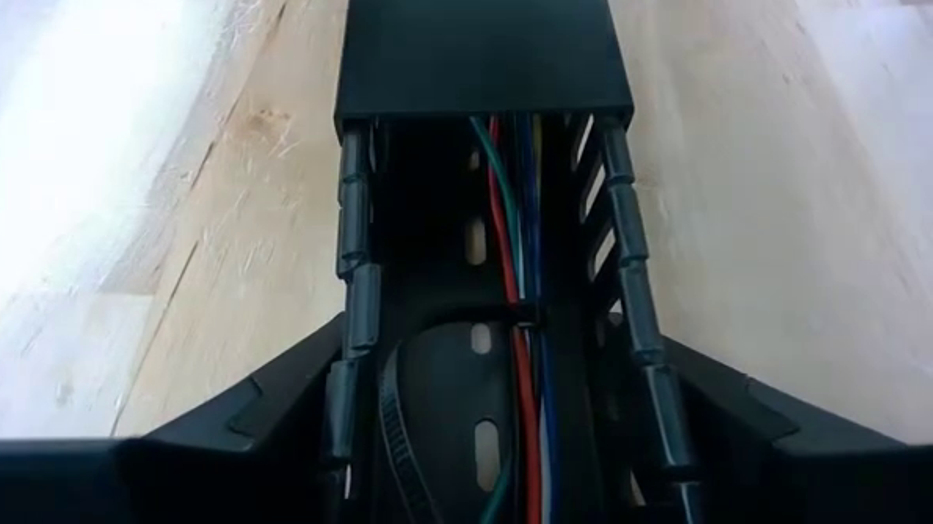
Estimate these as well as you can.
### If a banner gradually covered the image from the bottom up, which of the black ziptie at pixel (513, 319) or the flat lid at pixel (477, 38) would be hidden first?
the black ziptie

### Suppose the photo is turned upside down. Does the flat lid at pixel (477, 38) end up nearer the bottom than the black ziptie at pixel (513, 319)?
yes

